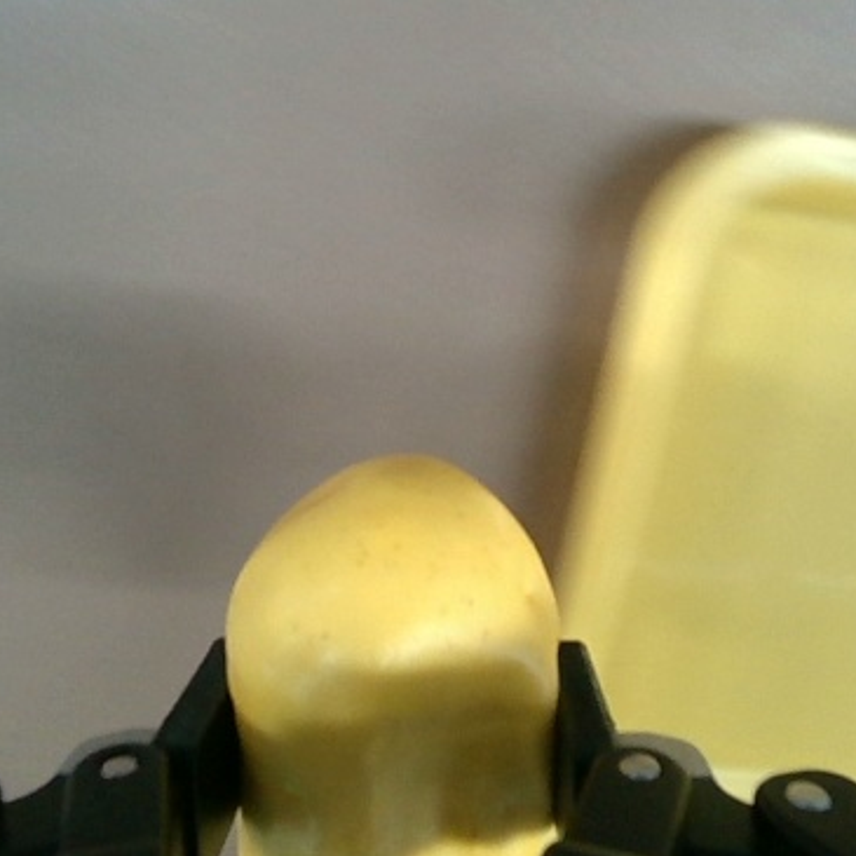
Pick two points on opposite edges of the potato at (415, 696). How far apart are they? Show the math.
True size: about 4.9 cm
Endpoints: (233, 696), (556, 696)
Apparent size = 556 - 233 = 323 px
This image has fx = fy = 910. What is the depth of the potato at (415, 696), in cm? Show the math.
Depth = focal length * true size / apparent size = 910 * 4.9 / 323 = 13.8 cm
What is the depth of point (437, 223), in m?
0.26
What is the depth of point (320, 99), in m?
0.25
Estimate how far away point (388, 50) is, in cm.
24.2
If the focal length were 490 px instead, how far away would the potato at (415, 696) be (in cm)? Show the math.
Depth = focal length * true size / apparent size = 490 * 4.9 / 323 = 7.4 cm
